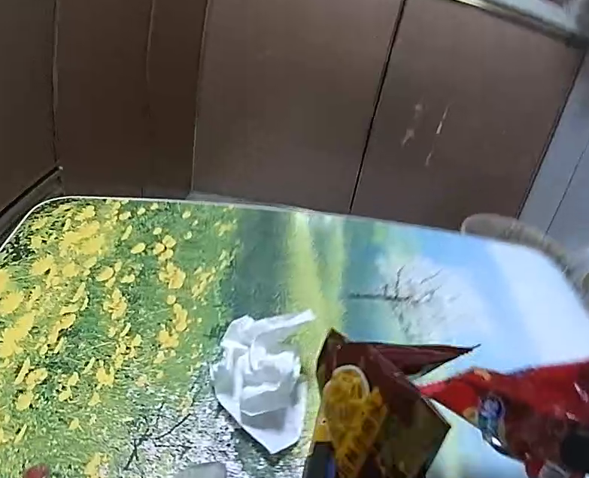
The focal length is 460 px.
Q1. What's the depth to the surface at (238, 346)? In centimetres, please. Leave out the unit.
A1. 27.0

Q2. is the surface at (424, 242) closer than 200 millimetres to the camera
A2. No.

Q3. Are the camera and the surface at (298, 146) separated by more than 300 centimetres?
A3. No.

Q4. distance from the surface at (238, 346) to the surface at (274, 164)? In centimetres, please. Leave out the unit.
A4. 97.9

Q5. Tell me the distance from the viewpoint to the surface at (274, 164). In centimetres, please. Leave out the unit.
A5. 121.3

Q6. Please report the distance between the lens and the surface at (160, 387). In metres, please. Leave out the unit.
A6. 0.274

